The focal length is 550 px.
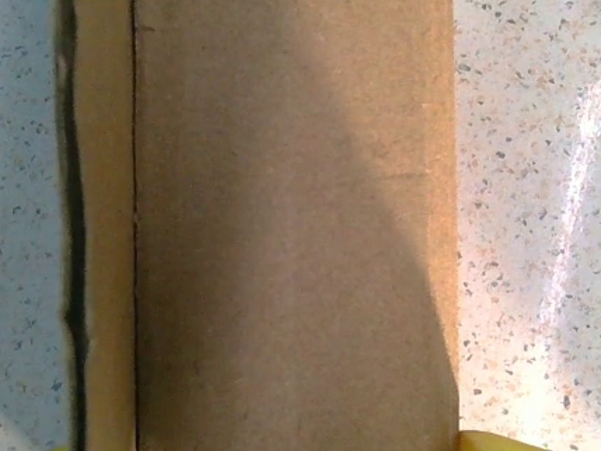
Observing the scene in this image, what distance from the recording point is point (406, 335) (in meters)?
0.079

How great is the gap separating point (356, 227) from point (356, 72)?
22mm

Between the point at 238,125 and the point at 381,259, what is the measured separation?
1.08 inches

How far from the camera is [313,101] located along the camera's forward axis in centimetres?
7.7

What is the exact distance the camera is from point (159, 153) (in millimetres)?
72

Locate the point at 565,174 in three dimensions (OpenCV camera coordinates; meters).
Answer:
(0.114, -0.022, 0.235)

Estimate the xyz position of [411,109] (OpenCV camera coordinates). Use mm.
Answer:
(16, -17, 81)

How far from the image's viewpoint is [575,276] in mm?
232

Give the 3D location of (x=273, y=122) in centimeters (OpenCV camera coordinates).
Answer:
(-0.4, -1.4, 7.6)

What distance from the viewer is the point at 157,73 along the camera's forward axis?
73mm

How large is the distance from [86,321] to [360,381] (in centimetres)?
4.0

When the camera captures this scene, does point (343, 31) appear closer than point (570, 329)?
Yes

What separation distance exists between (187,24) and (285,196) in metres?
0.026

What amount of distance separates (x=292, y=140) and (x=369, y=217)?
0.015 metres

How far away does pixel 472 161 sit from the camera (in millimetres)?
239

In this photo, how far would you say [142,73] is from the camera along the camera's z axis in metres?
0.072

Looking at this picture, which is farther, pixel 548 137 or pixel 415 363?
pixel 548 137

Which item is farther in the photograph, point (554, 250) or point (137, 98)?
point (554, 250)

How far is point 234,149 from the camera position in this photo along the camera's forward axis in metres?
0.075

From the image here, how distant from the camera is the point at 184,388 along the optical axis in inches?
2.79

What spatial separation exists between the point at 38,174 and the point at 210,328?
216 mm
